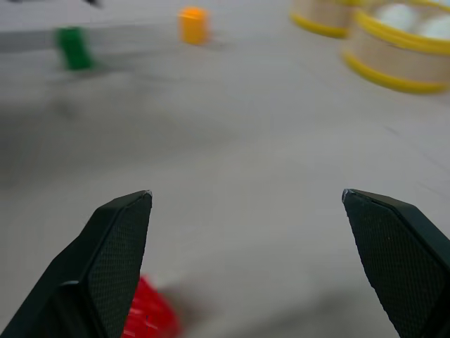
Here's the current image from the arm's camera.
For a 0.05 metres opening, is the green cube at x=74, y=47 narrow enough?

yes

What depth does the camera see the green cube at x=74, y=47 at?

317 millimetres

